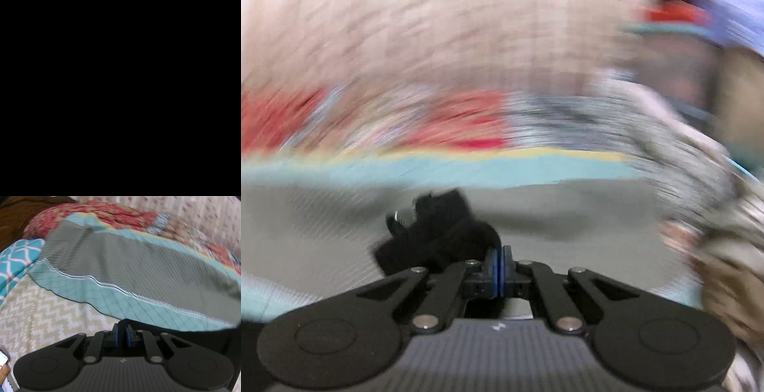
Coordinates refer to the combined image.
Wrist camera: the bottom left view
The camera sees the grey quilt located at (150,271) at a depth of 35.2 cm.
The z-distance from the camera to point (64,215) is 38.3 cm.
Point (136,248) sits 38.5 cm from the camera.
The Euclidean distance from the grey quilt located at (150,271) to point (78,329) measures 27.5 cm.
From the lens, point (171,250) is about 37.2 cm away.
